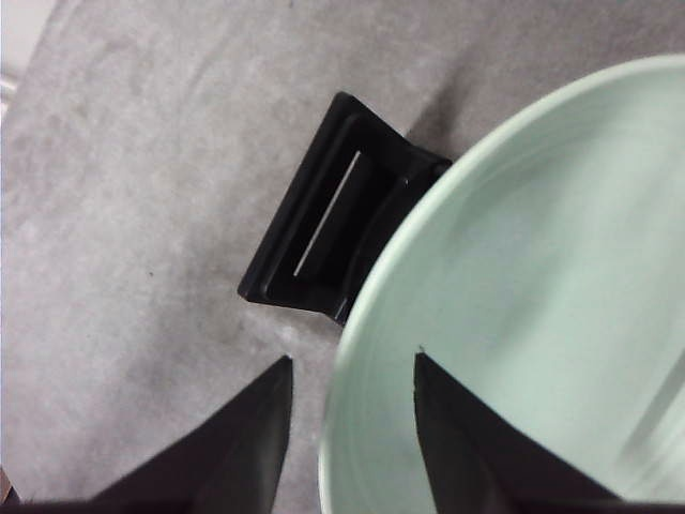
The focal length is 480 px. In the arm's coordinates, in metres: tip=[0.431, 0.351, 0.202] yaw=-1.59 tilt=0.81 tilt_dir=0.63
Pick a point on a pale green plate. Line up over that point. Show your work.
Pale green plate: at (533, 272)
Spot straight below the gripper: (354, 371)
Error right in the image ~ 0.034 m
Error up in the image ~ 0.033 m
Image right, in the arm's axes = (cos(yaw), sin(yaw)) = (cos(-1.59), sin(-1.59)) = (-0.019, -1.000)
Image up, in the arm's axes = (-sin(yaw), cos(yaw)) = (1.000, -0.019)
Move = error right * image right + error up * image up = 0.034 * (-0.019, -1.000) + 0.033 * (1.000, -0.019) = (0.032, -0.035) m
Target = tip + move = (0.431, 0.351) + (0.032, -0.035) = (0.463, 0.316) m
Length of the move = sqrt(0.032**2 + (-0.035)**2) = 0.047 m
Lined up before moving (within 0.02 m)? 0.047 >= 0.02, so no
